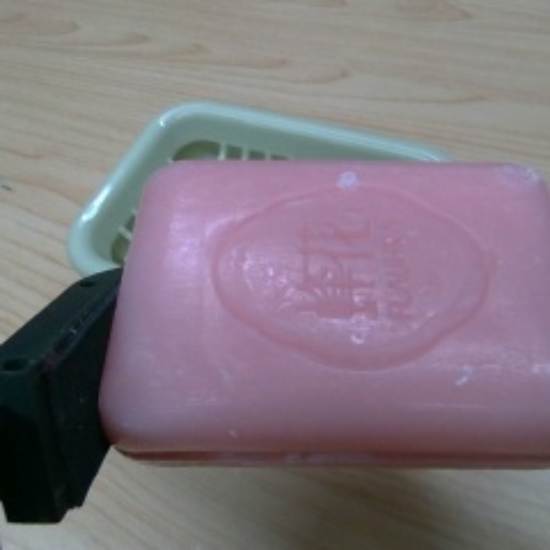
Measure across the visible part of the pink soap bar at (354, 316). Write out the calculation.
Actual size: about 5.1 cm
Endpoints: (353, 463), (356, 160)
Size in the image = sqrt((356 - 353)^2 + (463 - 160)^2) = 303 px
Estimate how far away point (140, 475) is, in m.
0.15
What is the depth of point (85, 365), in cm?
7.2
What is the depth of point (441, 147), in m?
0.21
